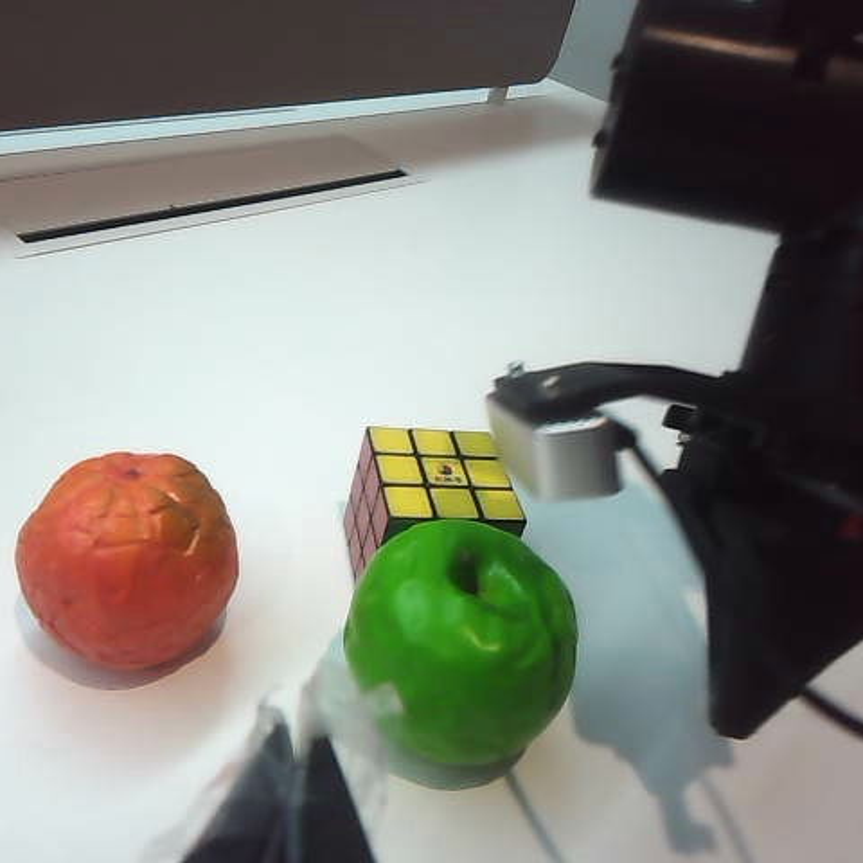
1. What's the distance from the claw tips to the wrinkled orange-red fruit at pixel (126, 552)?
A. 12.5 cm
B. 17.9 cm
B
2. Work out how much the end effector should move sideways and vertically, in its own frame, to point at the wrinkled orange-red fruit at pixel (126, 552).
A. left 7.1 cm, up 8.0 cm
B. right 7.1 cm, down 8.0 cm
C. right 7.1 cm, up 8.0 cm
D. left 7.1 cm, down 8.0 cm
D
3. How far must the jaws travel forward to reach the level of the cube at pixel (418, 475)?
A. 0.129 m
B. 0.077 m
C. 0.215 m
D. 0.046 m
C
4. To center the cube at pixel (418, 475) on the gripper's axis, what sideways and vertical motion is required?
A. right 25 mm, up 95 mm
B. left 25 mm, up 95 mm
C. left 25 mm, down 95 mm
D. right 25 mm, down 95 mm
D
